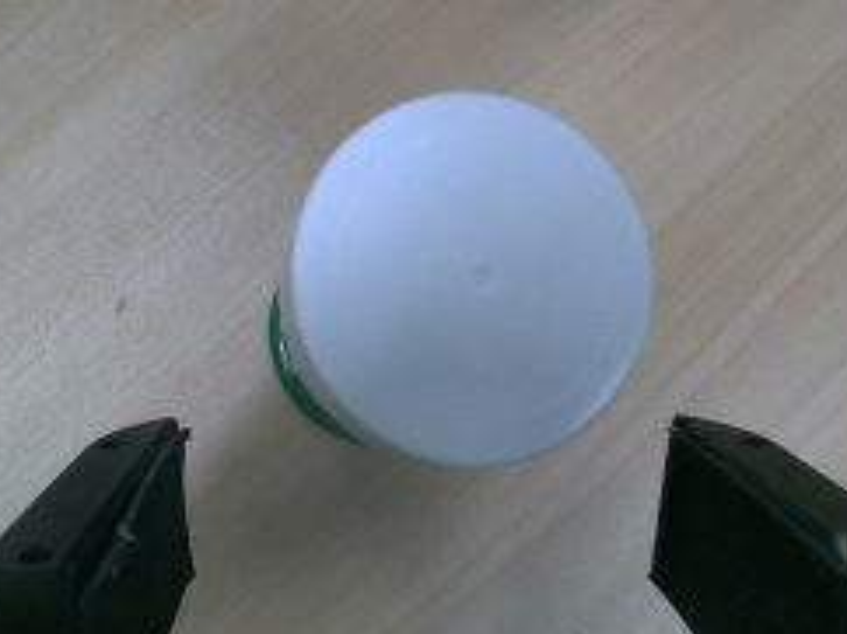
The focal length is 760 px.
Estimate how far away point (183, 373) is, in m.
0.13
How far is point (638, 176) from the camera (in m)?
0.14
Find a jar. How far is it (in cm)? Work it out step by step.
Location: (467, 281)
Endpoints: (427, 462), (513, 100)
Size in the image = √((513 - 427)² + (462 - 100)²) = 372 px
Real size ≈ 4.0 cm
Depth = focal length · real size / size in the image = 760 · 4.0 / 372 = 8.2 cm
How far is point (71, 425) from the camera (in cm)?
12.6
